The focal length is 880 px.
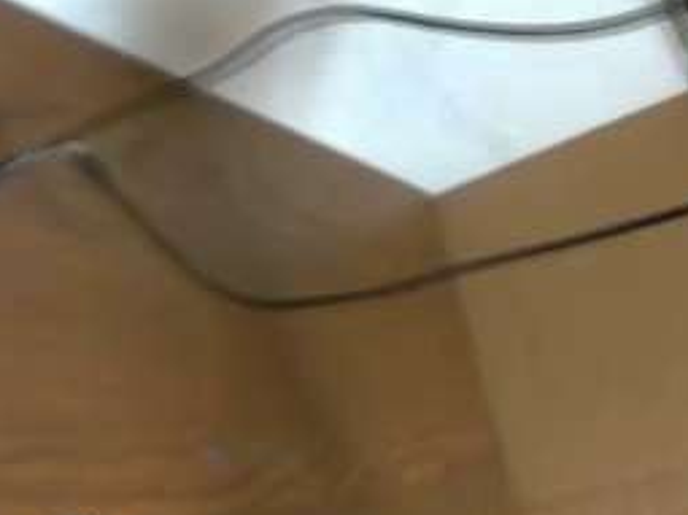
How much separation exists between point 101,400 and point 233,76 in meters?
0.323

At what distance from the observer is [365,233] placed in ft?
3.096

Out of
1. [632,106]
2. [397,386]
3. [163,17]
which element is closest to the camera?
[163,17]

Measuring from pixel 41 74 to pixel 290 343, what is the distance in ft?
0.926

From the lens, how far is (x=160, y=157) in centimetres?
69.0

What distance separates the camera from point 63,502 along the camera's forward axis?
0.503 meters

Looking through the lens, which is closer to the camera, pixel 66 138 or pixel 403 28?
pixel 66 138

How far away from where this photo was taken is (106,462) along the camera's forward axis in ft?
1.769

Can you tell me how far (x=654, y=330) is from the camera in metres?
0.983

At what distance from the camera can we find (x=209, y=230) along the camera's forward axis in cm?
70.8

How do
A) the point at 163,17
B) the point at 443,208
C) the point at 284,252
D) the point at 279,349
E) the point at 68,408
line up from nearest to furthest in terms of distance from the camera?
the point at 68,408 → the point at 163,17 → the point at 279,349 → the point at 284,252 → the point at 443,208

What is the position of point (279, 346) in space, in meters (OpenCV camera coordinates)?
(-0.050, 0.073, 0.735)

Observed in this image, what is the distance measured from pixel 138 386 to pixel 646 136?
2.263ft

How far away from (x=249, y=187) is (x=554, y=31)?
31.4 cm

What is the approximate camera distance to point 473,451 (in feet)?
3.248

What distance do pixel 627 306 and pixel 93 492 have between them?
0.678 metres

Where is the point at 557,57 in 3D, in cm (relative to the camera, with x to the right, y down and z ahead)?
(21.2, -19.8, 85.0)

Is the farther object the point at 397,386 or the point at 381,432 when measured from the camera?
the point at 397,386

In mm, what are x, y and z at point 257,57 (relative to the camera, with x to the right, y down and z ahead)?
(-68, -165, 743)

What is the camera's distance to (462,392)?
101.8 centimetres

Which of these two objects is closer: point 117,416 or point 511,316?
point 117,416

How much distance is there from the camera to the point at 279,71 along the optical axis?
770 mm

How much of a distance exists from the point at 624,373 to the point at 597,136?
0.290 m
